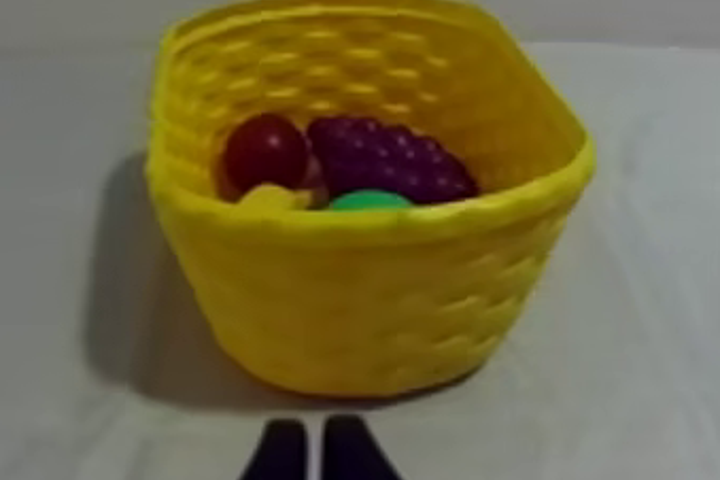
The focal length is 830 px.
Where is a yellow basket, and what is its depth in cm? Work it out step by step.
Location: (362, 302)
Opposite edges: (151, 194), (578, 194)
Size in pixels = 578 - 151 = 427 px
Real size ~ 16.9 cm
Distance = focal length * real size / size in pixels = 830 * 16.9 / 427 = 32.9 cm
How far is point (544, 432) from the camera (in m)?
0.356
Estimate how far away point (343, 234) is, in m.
0.294
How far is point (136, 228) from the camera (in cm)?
47.9
